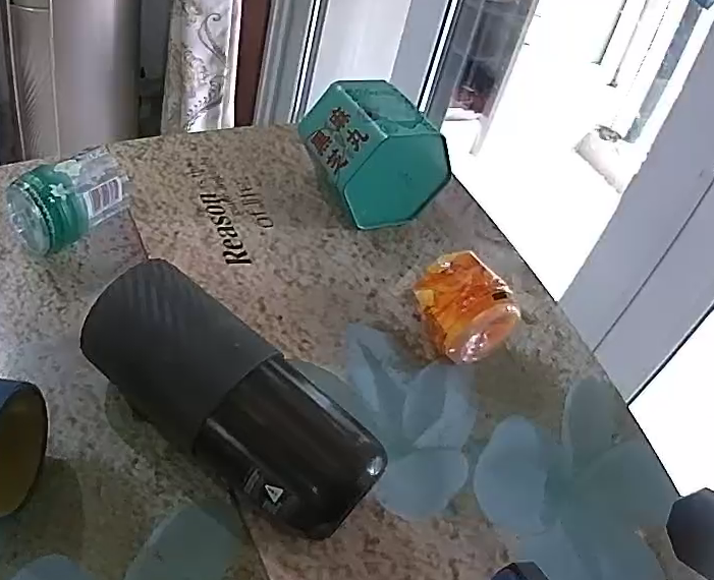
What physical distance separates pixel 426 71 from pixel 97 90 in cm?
86.6

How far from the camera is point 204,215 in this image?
50.7cm

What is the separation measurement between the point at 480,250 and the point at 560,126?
2.076 metres

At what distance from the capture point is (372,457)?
31.7 centimetres

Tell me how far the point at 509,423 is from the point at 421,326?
0.101 metres

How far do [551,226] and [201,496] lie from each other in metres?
1.941

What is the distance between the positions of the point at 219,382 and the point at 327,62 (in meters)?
1.529

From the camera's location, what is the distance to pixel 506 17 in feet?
6.003

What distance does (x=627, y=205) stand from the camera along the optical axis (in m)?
0.759

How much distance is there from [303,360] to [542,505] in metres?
0.194

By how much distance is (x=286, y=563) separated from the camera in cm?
32.5

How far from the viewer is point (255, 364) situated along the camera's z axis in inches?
12.68

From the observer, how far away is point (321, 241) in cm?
51.9

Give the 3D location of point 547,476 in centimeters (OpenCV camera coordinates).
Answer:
(13.8, 12.5, 41.4)

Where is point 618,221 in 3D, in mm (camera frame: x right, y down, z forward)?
(349, -99, 779)

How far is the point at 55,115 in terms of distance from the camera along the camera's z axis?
56.73 inches

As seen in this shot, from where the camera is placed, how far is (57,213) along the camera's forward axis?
0.401 metres

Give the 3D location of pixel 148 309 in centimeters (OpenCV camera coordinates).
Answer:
(-11.3, 0.9, 32.7)

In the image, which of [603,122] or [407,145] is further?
[603,122]

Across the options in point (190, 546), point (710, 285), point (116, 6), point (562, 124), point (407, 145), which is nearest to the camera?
point (190, 546)

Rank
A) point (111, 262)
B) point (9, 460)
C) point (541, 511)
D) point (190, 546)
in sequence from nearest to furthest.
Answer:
point (9, 460) → point (190, 546) → point (541, 511) → point (111, 262)

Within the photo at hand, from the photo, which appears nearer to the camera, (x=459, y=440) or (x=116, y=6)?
(x=459, y=440)
